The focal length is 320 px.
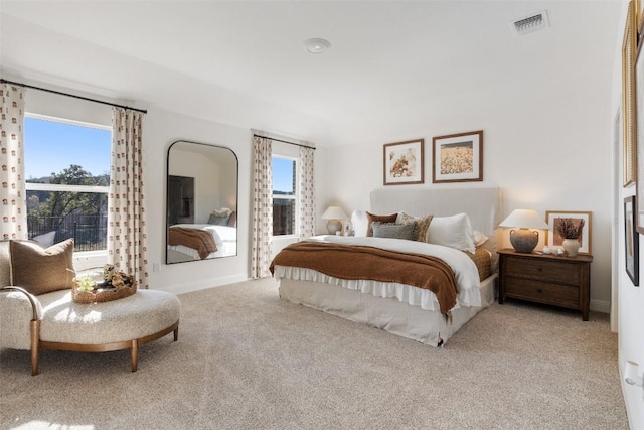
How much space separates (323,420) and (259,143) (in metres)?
4.03

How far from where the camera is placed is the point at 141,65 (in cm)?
331

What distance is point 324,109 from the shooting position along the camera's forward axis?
16.3ft

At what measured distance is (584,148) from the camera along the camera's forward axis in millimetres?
3600

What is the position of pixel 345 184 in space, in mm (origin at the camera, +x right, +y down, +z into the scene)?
(433, -553, 5953)

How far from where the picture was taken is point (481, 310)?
3488mm

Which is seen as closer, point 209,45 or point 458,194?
point 209,45

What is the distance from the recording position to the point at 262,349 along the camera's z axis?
2518mm

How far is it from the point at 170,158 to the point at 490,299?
422 cm

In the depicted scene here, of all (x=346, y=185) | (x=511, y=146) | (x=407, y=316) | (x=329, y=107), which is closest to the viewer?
(x=407, y=316)

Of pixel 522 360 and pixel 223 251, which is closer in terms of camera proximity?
pixel 522 360

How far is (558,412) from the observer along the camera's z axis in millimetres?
1780

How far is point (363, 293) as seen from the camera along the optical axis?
311 cm

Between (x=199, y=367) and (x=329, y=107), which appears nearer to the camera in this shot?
(x=199, y=367)

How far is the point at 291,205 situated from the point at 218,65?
2808 mm

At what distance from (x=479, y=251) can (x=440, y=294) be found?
160 cm

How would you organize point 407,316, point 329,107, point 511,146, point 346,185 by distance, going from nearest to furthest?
point 407,316 → point 511,146 → point 329,107 → point 346,185

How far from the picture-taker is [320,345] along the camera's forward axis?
2.61 m

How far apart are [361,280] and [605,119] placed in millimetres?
3152

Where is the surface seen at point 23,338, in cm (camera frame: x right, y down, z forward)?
(-193, 80, 210)

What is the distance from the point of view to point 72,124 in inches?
135

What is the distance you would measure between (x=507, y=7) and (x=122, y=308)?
140 inches

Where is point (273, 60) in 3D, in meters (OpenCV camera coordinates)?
(-0.50, -1.58, 3.33)
